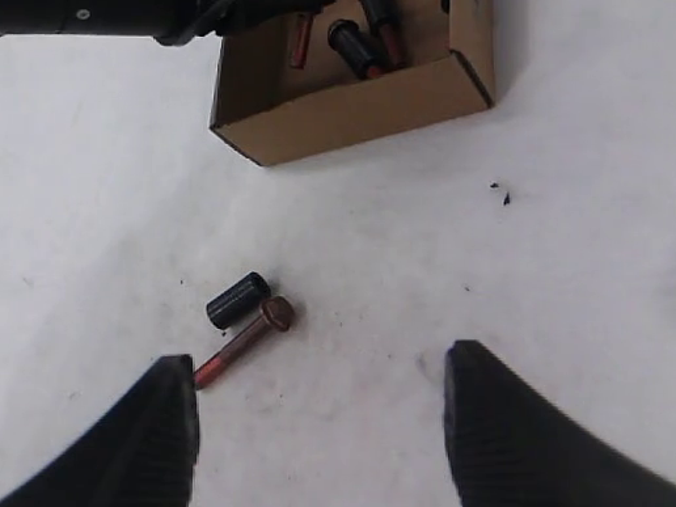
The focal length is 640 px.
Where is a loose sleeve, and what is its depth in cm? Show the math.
Pixel: (236, 299)
Edges: (210, 321), (265, 282)
Span in pixels = √((265 − 210)² + (321 − 282)²) = 67 px
Actual span ≈ 3.6 cm
Distance = focal length × actual span ÷ span in pixels = 640 × 3.6 ÷ 67 = 34.4 cm
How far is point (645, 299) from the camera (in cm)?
25.0
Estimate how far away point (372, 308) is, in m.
0.313
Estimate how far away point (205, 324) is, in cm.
36.3
